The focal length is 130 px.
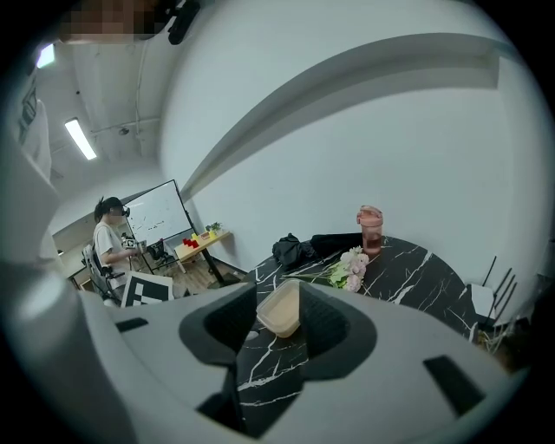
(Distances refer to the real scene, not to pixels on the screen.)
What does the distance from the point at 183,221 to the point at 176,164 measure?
37.16 inches

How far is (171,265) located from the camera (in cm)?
266.0

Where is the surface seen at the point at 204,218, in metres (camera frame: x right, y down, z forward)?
(-1.145, -0.033, 1.915)

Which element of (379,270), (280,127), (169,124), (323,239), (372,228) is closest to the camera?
(379,270)

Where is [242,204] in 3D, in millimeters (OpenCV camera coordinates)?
(-301, -140, 1119)

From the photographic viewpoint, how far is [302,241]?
0.853 meters

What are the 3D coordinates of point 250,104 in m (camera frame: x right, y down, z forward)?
(-0.130, -0.566, 0.512)

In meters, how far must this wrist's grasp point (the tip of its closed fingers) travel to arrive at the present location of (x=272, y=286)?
0.392

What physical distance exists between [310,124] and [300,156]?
6.62 inches

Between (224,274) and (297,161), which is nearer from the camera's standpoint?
(297,161)

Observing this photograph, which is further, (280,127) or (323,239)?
(280,127)

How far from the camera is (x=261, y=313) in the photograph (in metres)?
0.314

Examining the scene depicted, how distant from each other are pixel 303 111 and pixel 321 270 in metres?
0.728

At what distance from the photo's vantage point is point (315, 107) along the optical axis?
48.9 cm

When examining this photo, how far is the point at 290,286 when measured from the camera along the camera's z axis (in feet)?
1.278

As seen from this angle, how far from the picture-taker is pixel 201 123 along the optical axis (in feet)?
2.706

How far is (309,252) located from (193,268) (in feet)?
9.250

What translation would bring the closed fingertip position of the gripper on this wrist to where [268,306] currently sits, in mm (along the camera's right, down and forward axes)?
(-17, 195, 230)

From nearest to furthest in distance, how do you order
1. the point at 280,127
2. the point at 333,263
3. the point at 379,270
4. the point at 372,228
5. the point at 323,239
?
the point at 379,270 → the point at 372,228 → the point at 333,263 → the point at 323,239 → the point at 280,127

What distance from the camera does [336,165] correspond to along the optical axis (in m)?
0.549

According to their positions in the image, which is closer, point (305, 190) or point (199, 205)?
point (305, 190)

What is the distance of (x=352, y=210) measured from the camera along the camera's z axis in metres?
0.580

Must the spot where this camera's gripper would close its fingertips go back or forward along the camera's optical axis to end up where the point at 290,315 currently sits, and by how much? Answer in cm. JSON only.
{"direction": "forward", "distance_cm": 20.6}

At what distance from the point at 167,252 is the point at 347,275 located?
10.723ft

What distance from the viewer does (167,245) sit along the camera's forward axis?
2.082m

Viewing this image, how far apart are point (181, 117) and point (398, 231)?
207.0 centimetres

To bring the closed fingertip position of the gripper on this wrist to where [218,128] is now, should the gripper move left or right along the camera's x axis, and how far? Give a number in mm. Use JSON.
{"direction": "left", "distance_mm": 382}
